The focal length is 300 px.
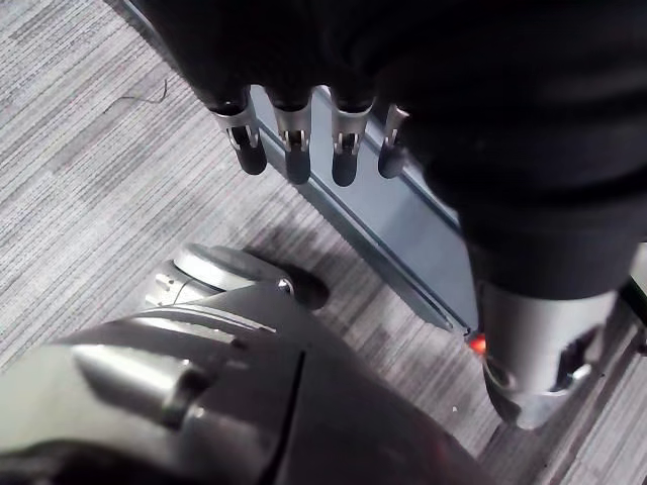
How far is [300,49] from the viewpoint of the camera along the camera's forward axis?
2.93 inches

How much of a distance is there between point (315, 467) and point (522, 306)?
70mm

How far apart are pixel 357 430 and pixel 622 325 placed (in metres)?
0.887

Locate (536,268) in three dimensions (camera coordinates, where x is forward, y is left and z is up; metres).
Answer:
(0.070, -0.046, -0.004)

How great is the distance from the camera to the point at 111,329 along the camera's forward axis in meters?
0.117

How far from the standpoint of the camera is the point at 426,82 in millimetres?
57

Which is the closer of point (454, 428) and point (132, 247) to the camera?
point (132, 247)

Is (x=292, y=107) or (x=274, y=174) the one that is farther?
(x=274, y=174)

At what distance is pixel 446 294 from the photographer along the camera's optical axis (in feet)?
1.510

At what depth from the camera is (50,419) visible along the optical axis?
83mm

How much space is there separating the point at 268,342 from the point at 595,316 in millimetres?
122

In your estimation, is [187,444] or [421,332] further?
[421,332]

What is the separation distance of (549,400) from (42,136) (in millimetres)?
727

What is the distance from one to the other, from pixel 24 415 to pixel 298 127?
0.140m

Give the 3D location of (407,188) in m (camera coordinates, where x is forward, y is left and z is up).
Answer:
(0.470, -0.114, 0.094)

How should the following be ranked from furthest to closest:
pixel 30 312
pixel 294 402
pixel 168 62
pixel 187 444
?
pixel 168 62
pixel 30 312
pixel 294 402
pixel 187 444

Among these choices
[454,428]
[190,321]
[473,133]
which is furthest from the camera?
[454,428]

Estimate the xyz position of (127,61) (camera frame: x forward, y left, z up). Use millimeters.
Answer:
(539, 360, 331)

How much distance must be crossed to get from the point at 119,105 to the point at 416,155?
64.4 cm

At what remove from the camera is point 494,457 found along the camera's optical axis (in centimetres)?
64.4

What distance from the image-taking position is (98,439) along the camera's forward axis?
0.258ft

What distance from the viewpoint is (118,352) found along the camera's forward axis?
10.4 centimetres

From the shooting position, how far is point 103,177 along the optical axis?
0.526 meters
